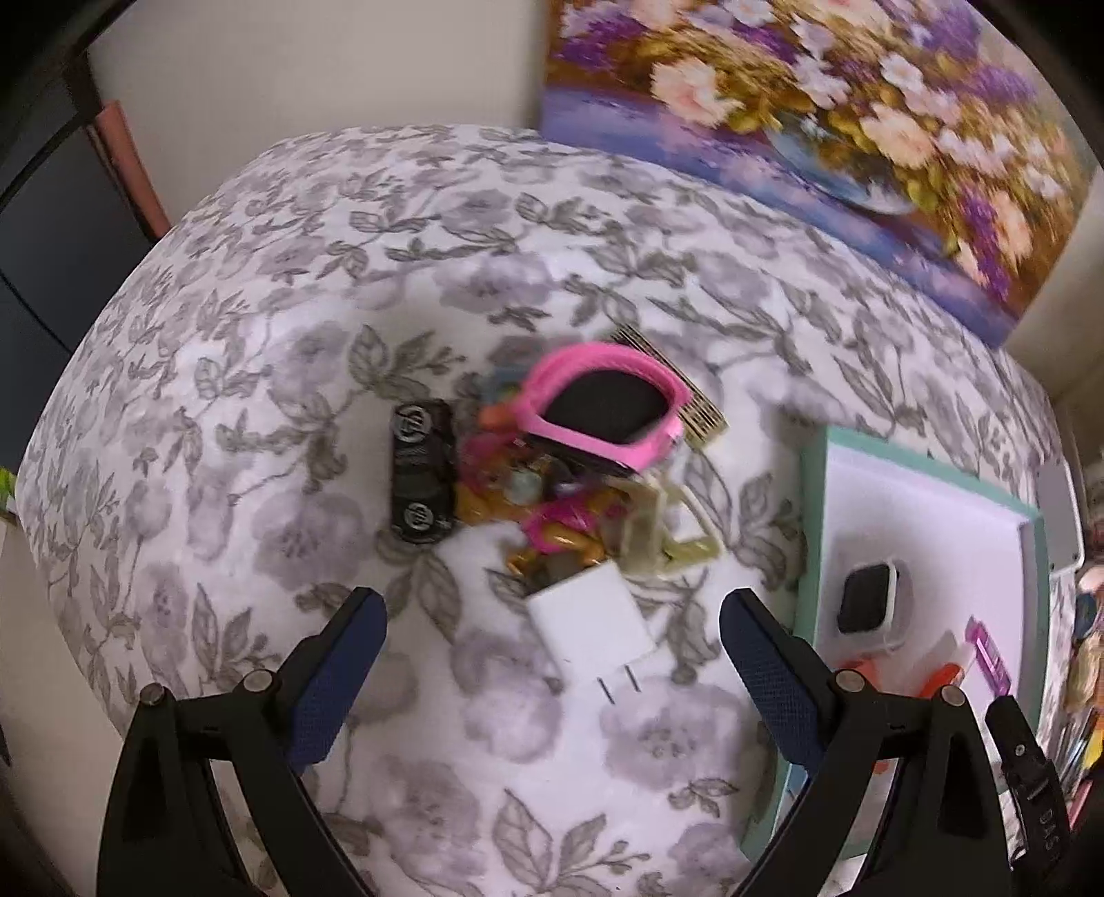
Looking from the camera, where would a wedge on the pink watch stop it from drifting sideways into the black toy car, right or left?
left

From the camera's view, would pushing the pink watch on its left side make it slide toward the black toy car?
no

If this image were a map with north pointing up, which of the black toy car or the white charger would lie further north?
the black toy car

